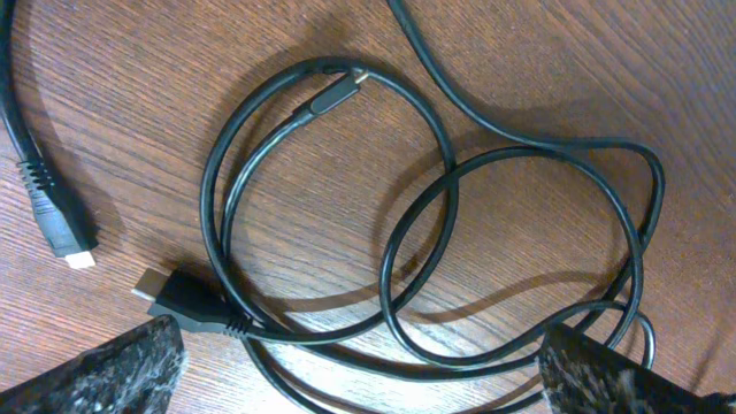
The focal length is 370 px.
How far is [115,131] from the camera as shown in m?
0.145

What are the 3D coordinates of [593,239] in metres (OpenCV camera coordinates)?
(0.133, 0.019, 0.219)

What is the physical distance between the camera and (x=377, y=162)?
174mm

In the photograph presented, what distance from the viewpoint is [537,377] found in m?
0.246

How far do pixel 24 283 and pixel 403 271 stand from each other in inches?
6.57

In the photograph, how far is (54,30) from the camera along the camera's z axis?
0.429ft

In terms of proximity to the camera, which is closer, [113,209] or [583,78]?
[113,209]

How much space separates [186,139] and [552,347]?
14.8cm

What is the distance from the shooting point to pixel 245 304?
0.561 feet

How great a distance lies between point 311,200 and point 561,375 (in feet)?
0.391

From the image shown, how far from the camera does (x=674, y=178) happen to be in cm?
21.9

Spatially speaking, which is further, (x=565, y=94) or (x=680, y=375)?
(x=680, y=375)

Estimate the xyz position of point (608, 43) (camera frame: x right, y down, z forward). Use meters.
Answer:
(0.118, -0.081, 0.182)

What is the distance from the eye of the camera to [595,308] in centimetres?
23.0

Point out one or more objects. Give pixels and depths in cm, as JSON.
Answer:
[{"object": "flat plug", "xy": [173, 296], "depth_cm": 15.6}, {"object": "slim plug", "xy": [335, 93], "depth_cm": 15.3}, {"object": "silver-tipped plug", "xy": [66, 239], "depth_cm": 14.2}]

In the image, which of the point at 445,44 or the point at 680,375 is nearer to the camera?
the point at 445,44

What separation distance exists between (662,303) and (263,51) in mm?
293

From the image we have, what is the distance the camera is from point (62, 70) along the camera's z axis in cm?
13.5
